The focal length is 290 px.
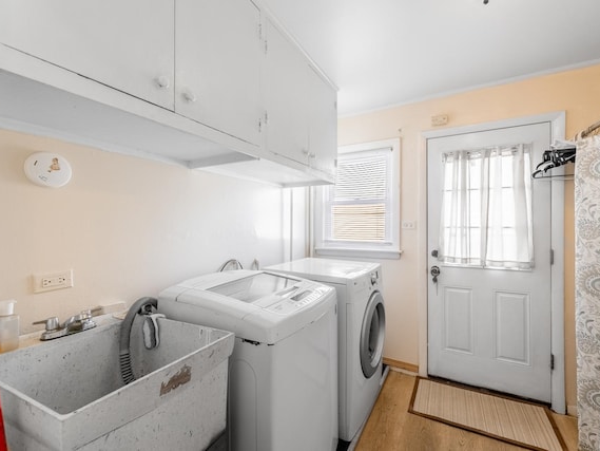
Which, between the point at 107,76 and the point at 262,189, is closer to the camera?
the point at 107,76

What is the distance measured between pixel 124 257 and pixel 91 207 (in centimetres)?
27

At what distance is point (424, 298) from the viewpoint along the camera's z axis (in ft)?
8.19

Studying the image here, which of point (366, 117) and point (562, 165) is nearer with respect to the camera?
point (562, 165)

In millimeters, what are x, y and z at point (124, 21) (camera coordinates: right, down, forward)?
(-515, -599, 849)

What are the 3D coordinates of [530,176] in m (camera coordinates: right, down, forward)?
(1.74, -0.37, 2.13)

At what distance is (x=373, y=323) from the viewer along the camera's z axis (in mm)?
2091

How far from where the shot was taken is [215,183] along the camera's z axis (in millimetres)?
1862

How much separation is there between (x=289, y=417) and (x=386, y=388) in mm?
1532

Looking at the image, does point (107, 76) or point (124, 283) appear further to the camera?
point (124, 283)

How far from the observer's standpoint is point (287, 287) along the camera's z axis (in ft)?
5.05

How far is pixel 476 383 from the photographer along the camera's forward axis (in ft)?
7.60

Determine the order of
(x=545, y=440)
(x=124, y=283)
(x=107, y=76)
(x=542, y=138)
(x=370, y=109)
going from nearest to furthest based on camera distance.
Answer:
(x=107, y=76), (x=124, y=283), (x=545, y=440), (x=542, y=138), (x=370, y=109)

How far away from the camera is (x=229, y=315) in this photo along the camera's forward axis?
1126 mm

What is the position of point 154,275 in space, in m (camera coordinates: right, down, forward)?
(-0.76, 0.26, 1.50)

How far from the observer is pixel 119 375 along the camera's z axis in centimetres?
116

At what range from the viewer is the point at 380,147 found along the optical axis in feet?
8.90

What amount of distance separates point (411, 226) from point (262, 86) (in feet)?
5.91

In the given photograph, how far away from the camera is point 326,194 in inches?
120

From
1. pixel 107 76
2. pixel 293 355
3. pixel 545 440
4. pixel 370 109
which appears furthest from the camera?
pixel 370 109

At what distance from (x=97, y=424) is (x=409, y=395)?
7.44ft

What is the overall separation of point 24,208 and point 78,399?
72 centimetres

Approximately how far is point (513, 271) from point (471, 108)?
1.35 meters
